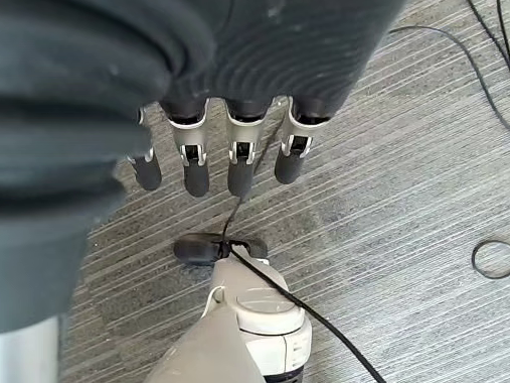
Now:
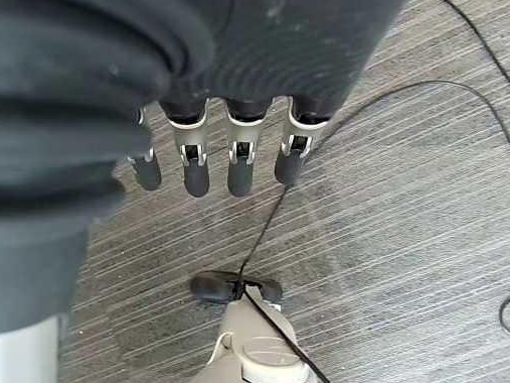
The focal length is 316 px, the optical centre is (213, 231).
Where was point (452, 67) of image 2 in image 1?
[430, 12]
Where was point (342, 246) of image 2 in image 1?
[325, 201]
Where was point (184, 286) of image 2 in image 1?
[167, 251]
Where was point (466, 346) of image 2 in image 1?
[441, 289]
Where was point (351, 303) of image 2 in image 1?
[334, 257]
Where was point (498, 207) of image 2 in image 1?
[472, 154]
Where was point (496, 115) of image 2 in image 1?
[472, 62]
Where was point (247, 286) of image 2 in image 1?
[234, 245]
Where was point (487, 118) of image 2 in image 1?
[463, 65]
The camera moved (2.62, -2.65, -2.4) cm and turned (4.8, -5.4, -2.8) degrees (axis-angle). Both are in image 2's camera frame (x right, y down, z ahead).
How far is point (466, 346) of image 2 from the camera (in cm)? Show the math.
Match in image 1: (441, 289)
Lens distortion: small
Without the rotation = (441, 289) rotated by (-4.8, 5.4, 2.8) degrees = (491, 336)
Parallax in x = 491 - 466 = 25 px
Pixels from centre = 491 - 213 = 278 px
Depth = (focal length * move right - pixels from centre * move ahead) / parallax = (316 * 2.62 - 278 * (-2.4)) / 25 = (827.92 - (-667.2)) / 25 = 1495.12 / 25 = 59.8 cm
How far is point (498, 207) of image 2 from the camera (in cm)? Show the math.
Match in image 1: (472, 154)
Lens distortion: small
Without the rotation = (472, 154) rotated by (-4.8, 5.4, 2.8) degrees = (524, 190)
Parallax in x = 524 - 498 = 26 px
Pixels from centre = 524 - 213 = 311 px
Depth = (focal length * move right - pixels from centre * move ahead) / parallax = (316 * 2.62 - 311 * (-2.4)) / 26 = (827.92 - (-746.4)) / 26 = 1574.32 / 26 = 60.6 cm
